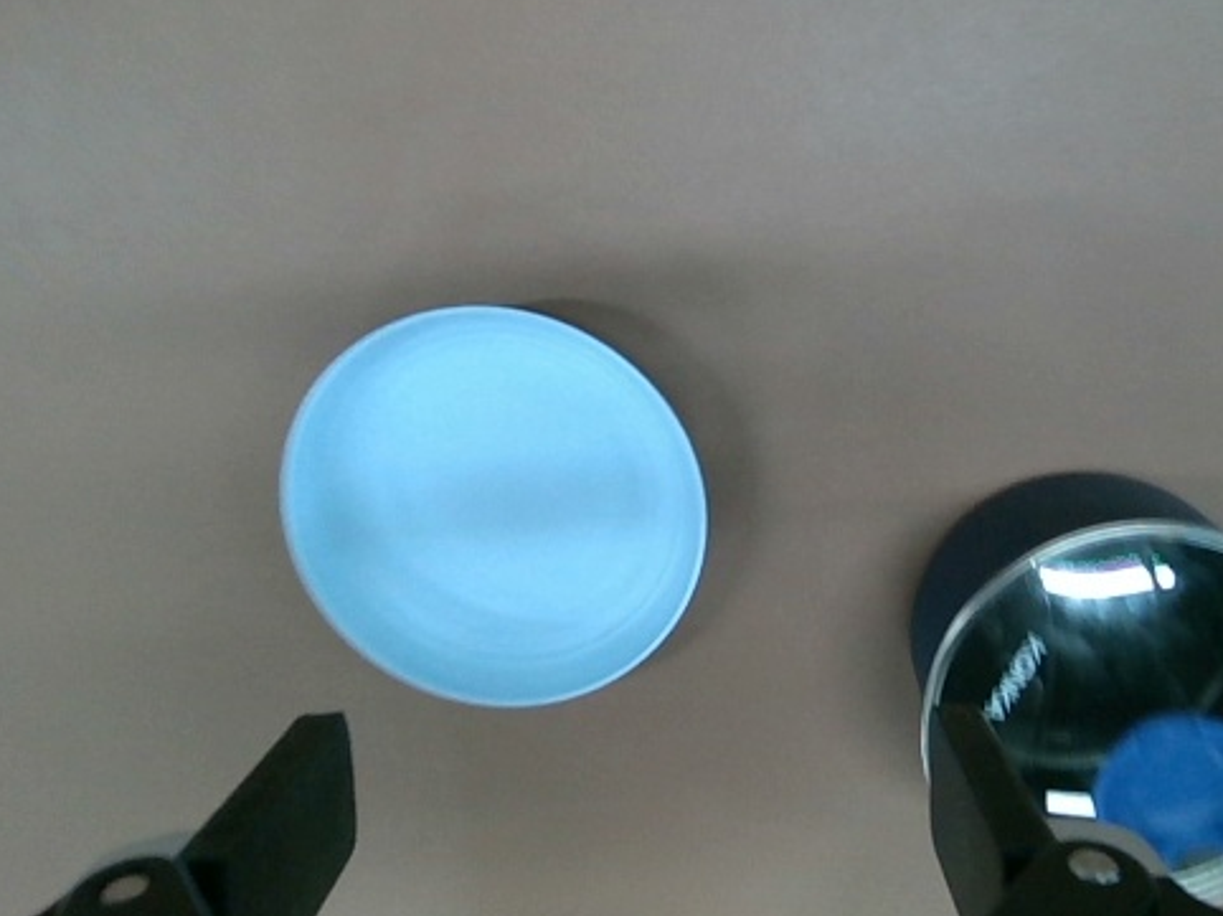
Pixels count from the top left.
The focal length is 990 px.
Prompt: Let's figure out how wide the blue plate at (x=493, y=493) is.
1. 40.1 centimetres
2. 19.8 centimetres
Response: 2.

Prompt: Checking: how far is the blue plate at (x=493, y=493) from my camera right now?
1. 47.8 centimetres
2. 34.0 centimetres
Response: 1.

